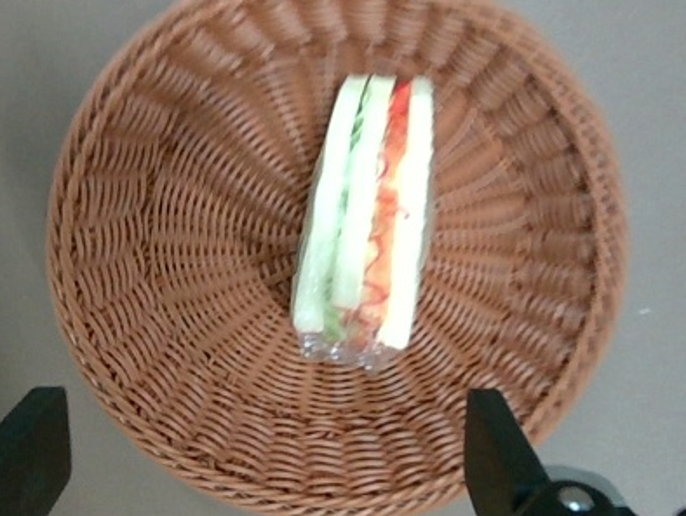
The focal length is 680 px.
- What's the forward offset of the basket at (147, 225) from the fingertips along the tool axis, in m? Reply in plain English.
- In the pointing direction, the distance still to close between the jaws and the basket at (147, 225) is 0.22 m.
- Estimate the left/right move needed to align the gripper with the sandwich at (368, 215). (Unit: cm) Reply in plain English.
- For the fingers to line up with the sandwich at (368, 215), the hand should shift 3 cm right.
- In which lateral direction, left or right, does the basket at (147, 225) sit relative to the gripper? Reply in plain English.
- To bring the tool in line with the basket at (147, 225), nudge it left.
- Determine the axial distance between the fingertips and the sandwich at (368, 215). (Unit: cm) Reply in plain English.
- For the fingertips to be even with the sandwich at (368, 215), the arm must advance 14 cm.
